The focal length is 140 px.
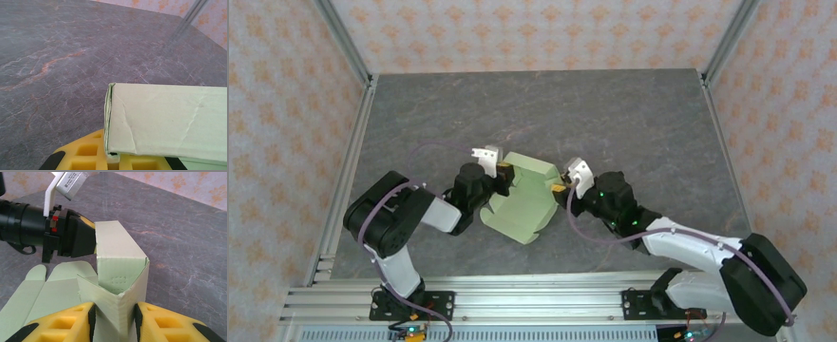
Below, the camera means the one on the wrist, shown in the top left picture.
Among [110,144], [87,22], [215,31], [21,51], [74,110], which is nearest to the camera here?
[110,144]

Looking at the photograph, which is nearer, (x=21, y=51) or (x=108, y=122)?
(x=108, y=122)

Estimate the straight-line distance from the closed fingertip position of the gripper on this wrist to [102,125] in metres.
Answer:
0.074

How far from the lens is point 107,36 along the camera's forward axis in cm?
30.6

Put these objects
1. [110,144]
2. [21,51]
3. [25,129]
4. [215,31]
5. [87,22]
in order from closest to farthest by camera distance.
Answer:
[110,144]
[25,129]
[21,51]
[87,22]
[215,31]

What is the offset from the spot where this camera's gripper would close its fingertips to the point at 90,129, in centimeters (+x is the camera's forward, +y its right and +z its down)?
(6.3, -2.5, 1.5)

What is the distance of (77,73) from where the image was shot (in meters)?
0.206

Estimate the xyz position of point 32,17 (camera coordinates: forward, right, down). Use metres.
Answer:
(0.264, -0.151, -0.129)

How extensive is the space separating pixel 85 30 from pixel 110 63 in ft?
0.346

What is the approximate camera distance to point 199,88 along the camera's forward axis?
73 millimetres

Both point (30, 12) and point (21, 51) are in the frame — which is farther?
point (30, 12)

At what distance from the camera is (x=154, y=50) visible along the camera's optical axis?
1.103ft

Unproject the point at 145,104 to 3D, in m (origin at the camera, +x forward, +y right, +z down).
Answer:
(0.068, 0.017, 0.009)

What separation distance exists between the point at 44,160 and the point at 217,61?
511mm

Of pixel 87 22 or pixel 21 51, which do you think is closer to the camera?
pixel 21 51

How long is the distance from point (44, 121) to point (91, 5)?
0.372 m

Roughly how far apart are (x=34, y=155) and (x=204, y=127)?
13.5 cm

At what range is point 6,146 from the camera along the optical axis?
0.122 meters

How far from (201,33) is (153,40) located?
352 mm

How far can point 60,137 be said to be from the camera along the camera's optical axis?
0.141 meters

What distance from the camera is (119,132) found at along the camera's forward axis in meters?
0.058

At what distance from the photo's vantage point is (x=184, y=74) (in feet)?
1.012

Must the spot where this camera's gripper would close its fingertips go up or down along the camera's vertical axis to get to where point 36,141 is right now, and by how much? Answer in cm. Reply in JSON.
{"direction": "down", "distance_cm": 1.9}

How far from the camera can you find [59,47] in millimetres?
232

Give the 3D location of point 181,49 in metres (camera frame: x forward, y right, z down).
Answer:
(0.395, 0.198, -0.102)

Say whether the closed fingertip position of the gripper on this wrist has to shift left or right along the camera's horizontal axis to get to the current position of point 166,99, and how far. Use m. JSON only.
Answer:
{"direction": "right", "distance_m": 0.026}

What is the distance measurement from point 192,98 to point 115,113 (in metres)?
0.039
